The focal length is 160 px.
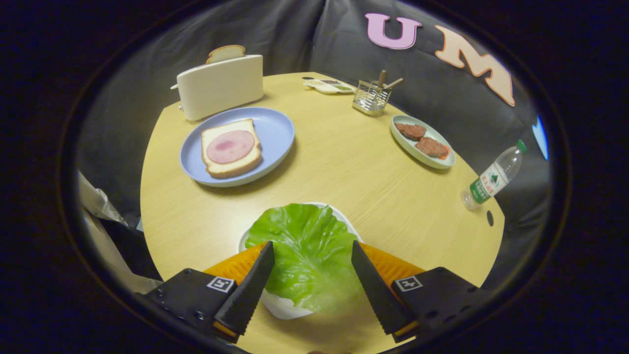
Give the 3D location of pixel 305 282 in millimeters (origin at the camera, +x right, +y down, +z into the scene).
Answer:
(-12, 102, 118)

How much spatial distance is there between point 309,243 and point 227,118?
324mm

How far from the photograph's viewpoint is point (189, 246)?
151 millimetres

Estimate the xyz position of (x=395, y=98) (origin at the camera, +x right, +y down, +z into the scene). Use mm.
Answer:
(337, -429, 559)

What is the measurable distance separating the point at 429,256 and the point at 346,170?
231 mm

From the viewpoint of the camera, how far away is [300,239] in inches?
5.78

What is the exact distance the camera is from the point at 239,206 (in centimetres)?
20.5

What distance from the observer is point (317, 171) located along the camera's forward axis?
10.56 inches

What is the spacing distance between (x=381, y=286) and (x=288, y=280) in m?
0.088

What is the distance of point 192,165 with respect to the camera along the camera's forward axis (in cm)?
20.5

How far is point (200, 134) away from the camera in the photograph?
9.46 inches

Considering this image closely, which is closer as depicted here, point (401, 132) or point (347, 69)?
point (401, 132)

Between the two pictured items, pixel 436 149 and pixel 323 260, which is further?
pixel 436 149

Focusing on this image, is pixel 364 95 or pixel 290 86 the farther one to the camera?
pixel 290 86

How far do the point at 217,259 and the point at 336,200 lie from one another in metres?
0.197

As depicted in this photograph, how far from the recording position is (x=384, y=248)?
202 mm

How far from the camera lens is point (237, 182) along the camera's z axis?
195mm
